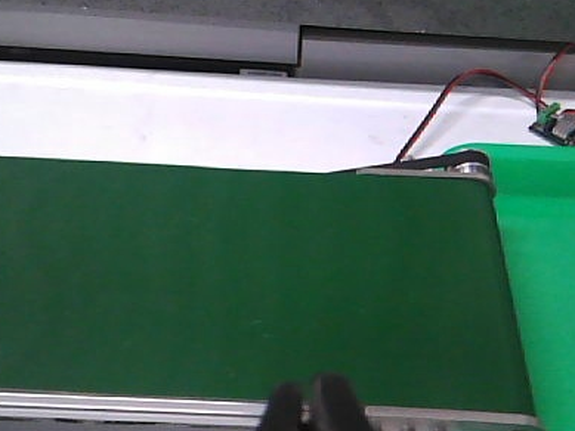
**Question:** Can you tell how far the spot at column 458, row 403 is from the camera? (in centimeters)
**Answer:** The depth is 31.4 centimeters.

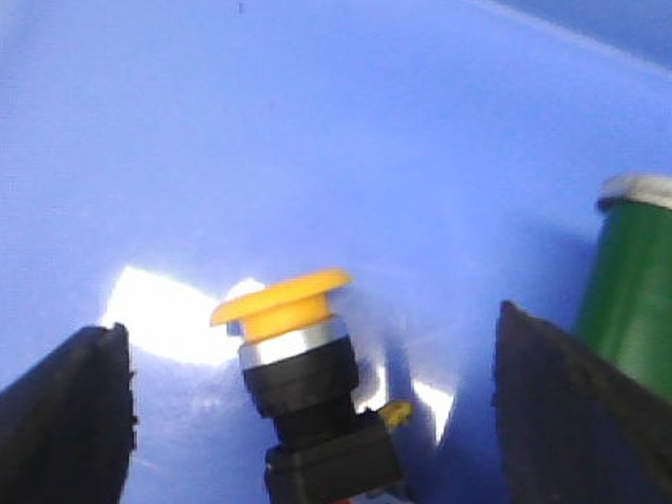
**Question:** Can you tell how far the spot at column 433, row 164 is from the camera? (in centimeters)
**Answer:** The depth is 23.2 centimeters.

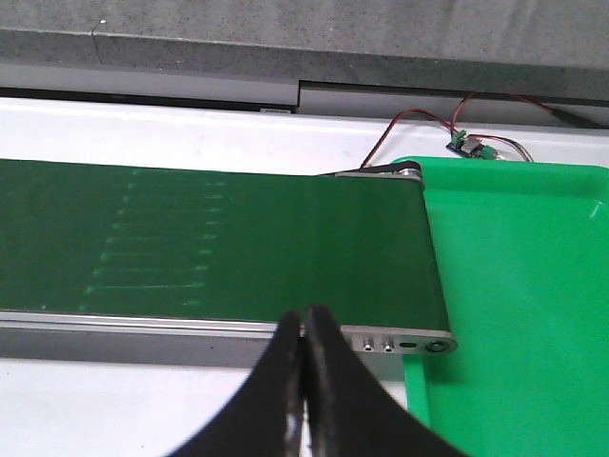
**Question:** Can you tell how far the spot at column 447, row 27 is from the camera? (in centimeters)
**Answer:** The depth is 55.3 centimeters.

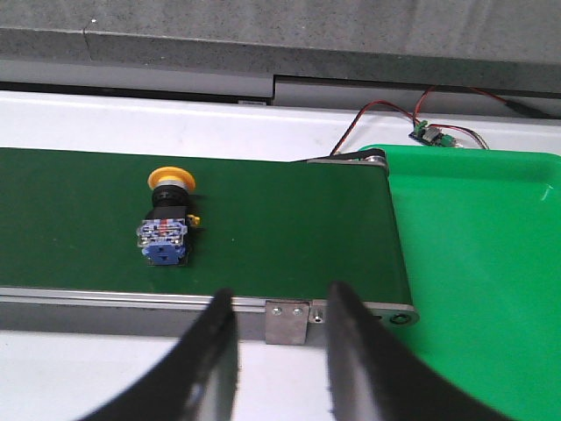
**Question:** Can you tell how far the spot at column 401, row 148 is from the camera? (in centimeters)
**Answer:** The depth is 48.9 centimeters.

